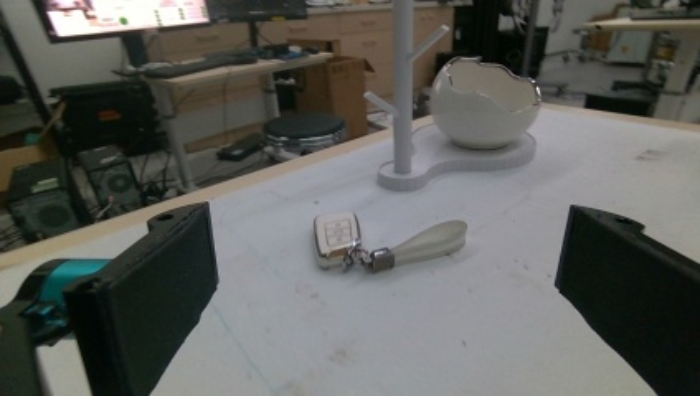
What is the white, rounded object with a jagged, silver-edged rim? It is a bowl shaped like a cracked eggshell.
Which is at less depth: the spot at pixel (47,150) or the spot at pixel (413,266)? Answer in a sentence. Between the spot at pixel (47,150) and the spot at pixel (413,266), the lens is nearest to the spot at pixel (413,266).
Please compare the spot at pixel (329,355) and the spot at pixel (515,284) and say which is nearer to the camera. Answer in a sentence. Looking at the spot at pixel (329,355) and the spot at pixel (515,284), the camera sits closer to the spot at pixel (329,355).
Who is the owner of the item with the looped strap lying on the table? The photo cannot tell.
Camera-to-spot at pixel (471,190) range? Round it. Answer in a sentence. Looking through the camera, the spot at pixel (471,190) is about 39 centimetres away.
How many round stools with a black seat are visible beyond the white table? There is one.
For this image, is the camera closer to the key fob at pixel (334,240) or not, when compared with the spot at pixel (618,375)? no
